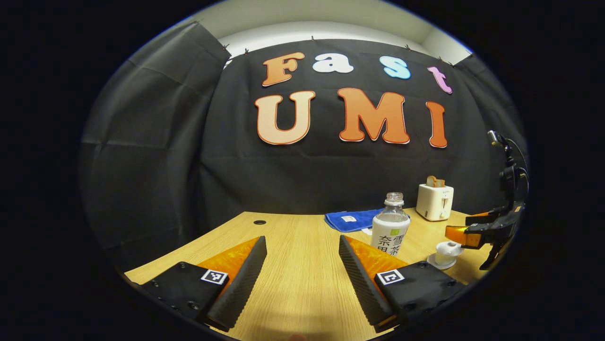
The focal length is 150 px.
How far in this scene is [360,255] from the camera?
4.16 inches

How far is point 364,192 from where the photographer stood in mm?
704

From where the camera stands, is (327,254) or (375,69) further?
(375,69)

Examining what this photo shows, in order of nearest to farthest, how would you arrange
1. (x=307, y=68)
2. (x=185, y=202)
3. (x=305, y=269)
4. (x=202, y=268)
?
1. (x=202, y=268)
2. (x=305, y=269)
3. (x=185, y=202)
4. (x=307, y=68)

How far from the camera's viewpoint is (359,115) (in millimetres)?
653

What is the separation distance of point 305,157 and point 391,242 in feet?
1.926

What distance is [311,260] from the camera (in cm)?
33.9

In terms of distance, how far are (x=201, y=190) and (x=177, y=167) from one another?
0.229 m

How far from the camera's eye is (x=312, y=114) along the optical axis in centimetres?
69.0

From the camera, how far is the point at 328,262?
1.078 feet

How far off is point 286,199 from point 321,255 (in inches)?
16.55

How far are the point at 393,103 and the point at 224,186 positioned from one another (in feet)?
3.480

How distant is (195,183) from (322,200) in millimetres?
702

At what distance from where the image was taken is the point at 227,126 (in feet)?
2.461

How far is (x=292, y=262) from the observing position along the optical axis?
0.331 meters

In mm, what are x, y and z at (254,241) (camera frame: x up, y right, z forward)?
(-79, -49, 136)

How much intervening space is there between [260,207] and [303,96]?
0.702 metres

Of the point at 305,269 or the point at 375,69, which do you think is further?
the point at 375,69

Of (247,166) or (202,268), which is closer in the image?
(202,268)

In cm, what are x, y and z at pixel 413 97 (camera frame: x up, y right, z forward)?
(50.6, 64.9, 59.1)

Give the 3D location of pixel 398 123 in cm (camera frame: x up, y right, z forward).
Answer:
(29.5, 49.2, 62.7)

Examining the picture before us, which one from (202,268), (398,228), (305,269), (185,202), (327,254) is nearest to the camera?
(202,268)

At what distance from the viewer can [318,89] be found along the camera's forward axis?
0.678 meters
